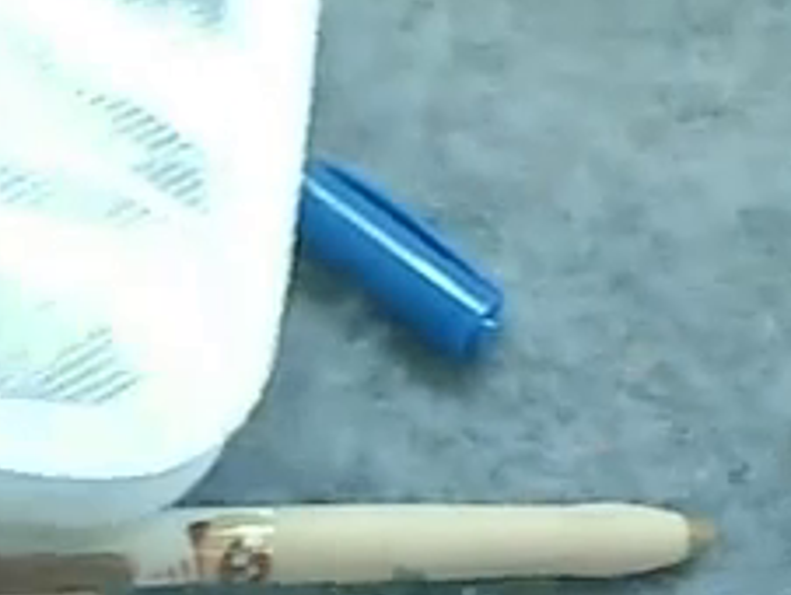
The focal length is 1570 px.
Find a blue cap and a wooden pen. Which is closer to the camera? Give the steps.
Blue cap: pixel (404, 257), depth ~ 24.2 cm
Wooden pen: pixel (229, 551), depth ~ 21.5 cm
Compare the depths: 21.5 < 24.2
Closer: wooden pen
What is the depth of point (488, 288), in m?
0.24
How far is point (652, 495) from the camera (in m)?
0.25
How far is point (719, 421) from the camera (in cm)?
25.3
